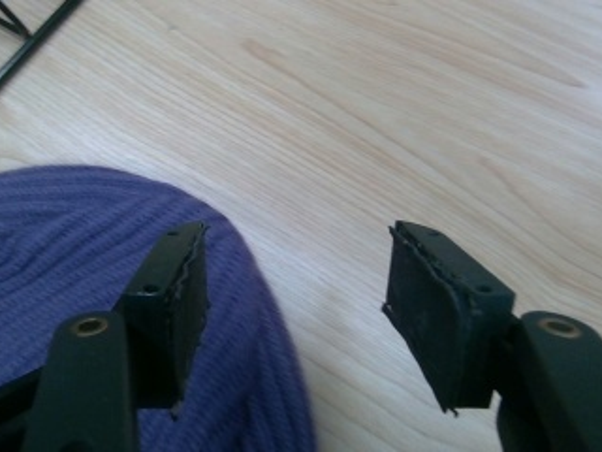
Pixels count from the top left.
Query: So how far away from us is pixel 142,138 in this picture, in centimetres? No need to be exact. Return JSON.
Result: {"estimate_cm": 17}
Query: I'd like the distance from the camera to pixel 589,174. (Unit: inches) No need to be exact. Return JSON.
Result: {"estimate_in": 7}
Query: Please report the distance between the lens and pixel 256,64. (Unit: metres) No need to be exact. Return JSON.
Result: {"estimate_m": 0.18}
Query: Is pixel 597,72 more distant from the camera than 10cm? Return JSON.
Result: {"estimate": true}
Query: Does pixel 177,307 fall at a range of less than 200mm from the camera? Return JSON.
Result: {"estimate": true}
